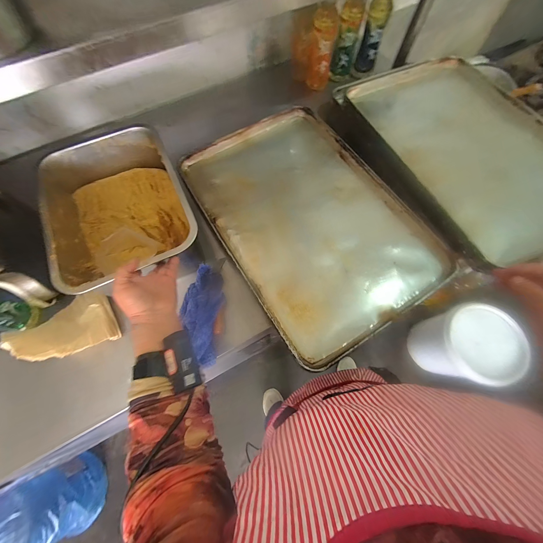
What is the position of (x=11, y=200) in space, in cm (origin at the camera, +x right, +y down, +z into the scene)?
(-56.3, -15.3, 52.3)

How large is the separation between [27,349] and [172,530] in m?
0.508

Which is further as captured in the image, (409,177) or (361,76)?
(361,76)

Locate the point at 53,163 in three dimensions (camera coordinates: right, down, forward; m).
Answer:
(-0.468, -0.231, 0.518)

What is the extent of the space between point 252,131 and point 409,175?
0.423m

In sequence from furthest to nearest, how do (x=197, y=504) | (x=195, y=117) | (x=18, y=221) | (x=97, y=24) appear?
(x=195, y=117)
(x=18, y=221)
(x=97, y=24)
(x=197, y=504)

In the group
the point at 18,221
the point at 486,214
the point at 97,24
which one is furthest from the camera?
the point at 486,214

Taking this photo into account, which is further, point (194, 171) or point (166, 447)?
point (194, 171)

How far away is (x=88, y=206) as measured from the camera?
580 mm

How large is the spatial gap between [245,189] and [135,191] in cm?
27.7

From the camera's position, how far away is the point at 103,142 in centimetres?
54.6

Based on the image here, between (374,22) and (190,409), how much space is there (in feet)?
3.405

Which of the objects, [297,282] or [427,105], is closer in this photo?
[297,282]

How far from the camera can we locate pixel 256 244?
551 mm

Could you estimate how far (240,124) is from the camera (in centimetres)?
81.1

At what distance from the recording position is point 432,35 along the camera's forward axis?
108.3 cm

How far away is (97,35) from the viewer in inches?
16.74

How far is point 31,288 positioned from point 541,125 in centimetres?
124.8

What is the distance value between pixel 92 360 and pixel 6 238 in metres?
0.509

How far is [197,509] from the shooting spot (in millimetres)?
219

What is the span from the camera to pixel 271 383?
1.155 meters

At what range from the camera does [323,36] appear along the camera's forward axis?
67.4cm

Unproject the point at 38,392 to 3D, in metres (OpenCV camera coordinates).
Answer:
(-0.657, 0.341, 0.682)
